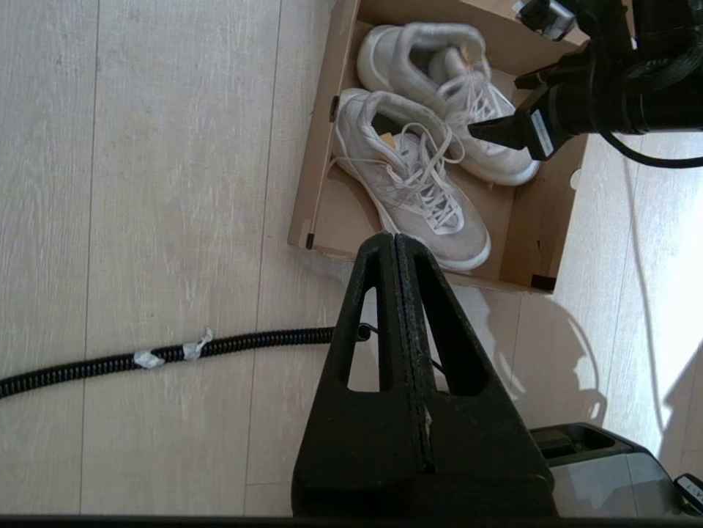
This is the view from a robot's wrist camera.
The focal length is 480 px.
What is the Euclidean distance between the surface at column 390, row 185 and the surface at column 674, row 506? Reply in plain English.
Just about 51.0 cm.
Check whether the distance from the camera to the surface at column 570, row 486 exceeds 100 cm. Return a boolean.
false
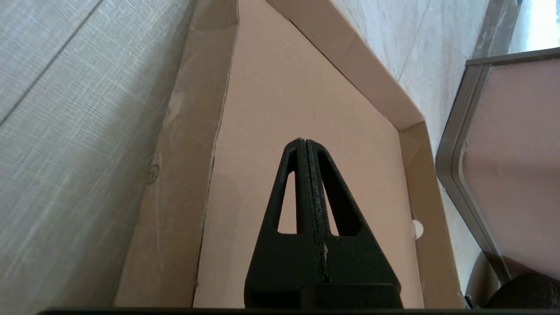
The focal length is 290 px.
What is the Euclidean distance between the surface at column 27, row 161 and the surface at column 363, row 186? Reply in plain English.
Just about 28.2 cm.
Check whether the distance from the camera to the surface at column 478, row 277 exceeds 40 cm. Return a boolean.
true
